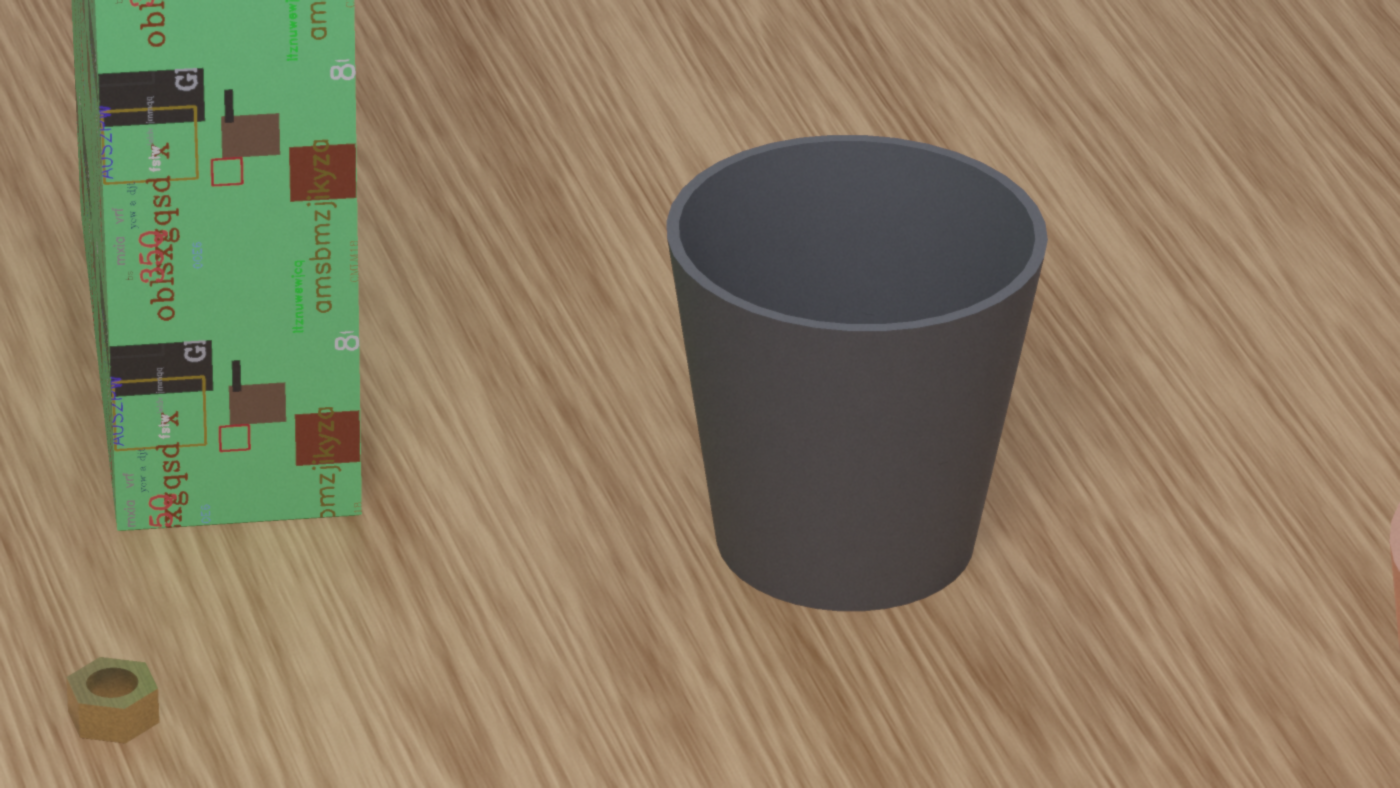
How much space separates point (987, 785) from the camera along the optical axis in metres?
1.375

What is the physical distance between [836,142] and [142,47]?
17.7 cm

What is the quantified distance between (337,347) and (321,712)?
96 mm

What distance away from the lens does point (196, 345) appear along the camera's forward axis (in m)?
1.430

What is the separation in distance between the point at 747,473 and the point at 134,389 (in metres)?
0.151

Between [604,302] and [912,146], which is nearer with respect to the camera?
[912,146]

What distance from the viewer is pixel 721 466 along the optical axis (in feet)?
4.676

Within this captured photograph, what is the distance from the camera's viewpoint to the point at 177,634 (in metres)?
1.420

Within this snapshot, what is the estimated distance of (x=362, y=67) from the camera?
165.5 cm

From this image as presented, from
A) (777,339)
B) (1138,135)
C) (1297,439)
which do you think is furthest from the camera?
(1138,135)

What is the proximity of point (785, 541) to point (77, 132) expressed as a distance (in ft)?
0.847

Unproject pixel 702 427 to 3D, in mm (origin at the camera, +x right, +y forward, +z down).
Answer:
(1, 1428, 8)

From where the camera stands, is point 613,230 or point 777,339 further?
point 613,230

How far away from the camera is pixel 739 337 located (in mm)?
1389

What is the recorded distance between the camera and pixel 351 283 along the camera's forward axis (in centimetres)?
142.7

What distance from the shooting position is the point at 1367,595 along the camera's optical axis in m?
1.443

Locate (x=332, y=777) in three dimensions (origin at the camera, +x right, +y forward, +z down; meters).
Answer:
(-0.085, 1.372, 0.089)

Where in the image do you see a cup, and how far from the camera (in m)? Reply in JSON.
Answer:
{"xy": [852, 411], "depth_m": 1.391}
